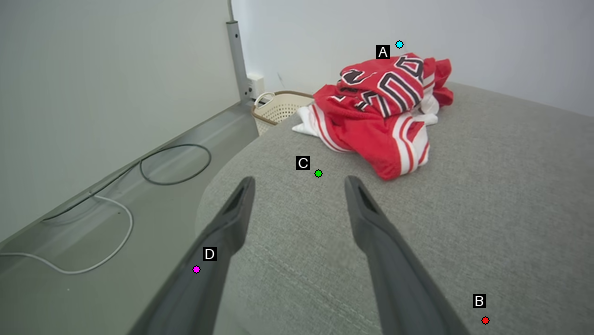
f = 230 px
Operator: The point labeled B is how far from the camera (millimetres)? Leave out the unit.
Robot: 139
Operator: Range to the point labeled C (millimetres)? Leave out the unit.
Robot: 238
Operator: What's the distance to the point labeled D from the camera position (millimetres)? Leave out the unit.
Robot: 63
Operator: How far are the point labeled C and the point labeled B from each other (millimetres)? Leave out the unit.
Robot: 172
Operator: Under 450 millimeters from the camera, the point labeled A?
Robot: no
